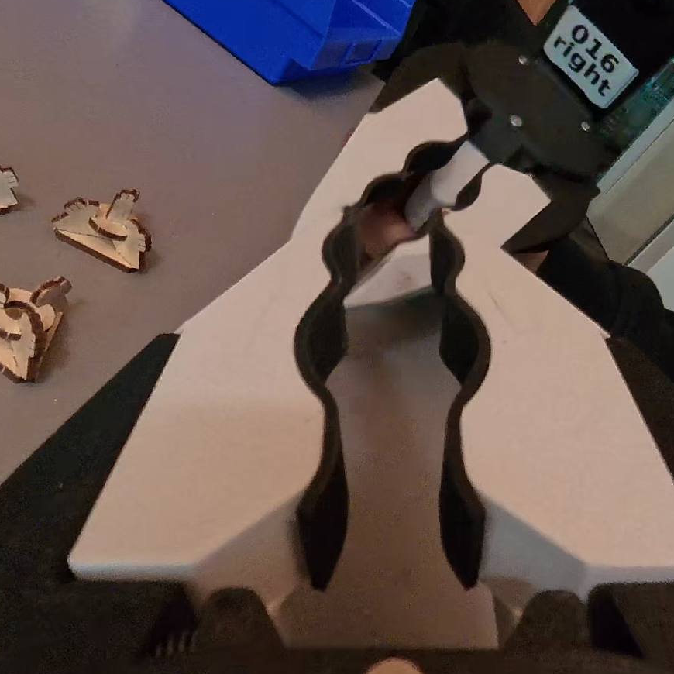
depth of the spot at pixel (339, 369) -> 10.1 in
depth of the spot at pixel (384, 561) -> 7.9 in
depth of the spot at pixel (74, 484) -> 3.1 in
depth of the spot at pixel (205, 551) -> 2.7 in
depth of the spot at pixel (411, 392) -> 10.7 in
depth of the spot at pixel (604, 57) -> 9.1 in
